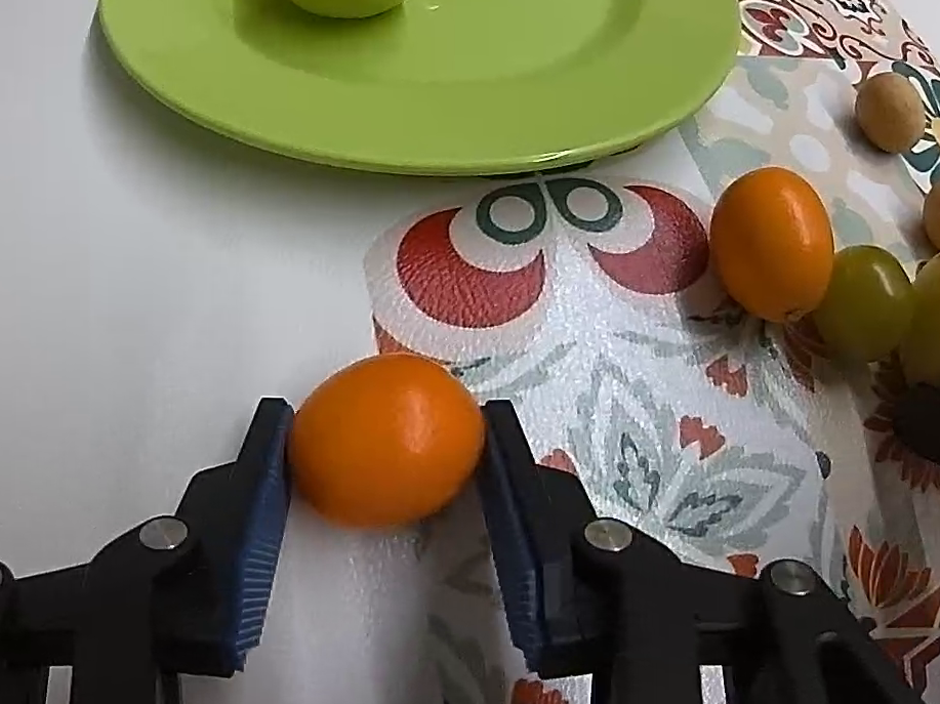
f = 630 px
What's the minimum gripper opening that fits around the small round orange citrus fruit at [387, 441] (m)?
0.035m
If I'm looking through this camera, how far away is the small round orange citrus fruit at [387, 441] (m)?
0.100m
Ranking the patterned table runner at [608, 444] and the round lime-green plate at [598, 44] by distance from the camera, which comes out farther?
The round lime-green plate
